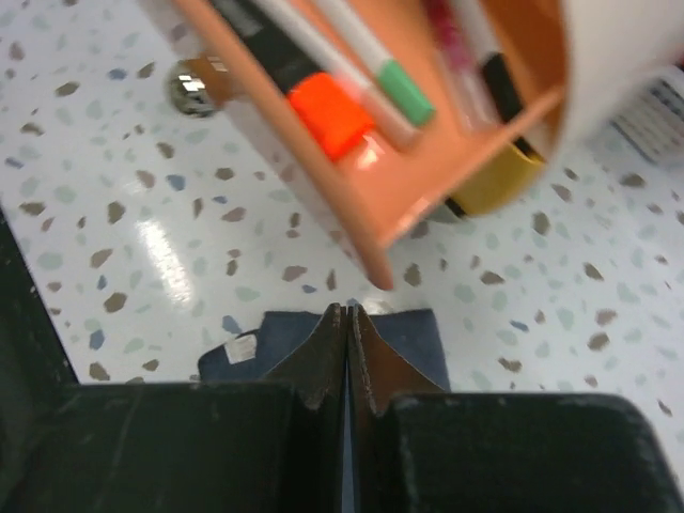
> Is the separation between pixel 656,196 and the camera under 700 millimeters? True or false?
true
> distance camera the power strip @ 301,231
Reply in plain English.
I don't see a power strip.
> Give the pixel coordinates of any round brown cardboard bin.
I don't see any round brown cardboard bin in this image.
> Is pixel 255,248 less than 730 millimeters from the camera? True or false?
true
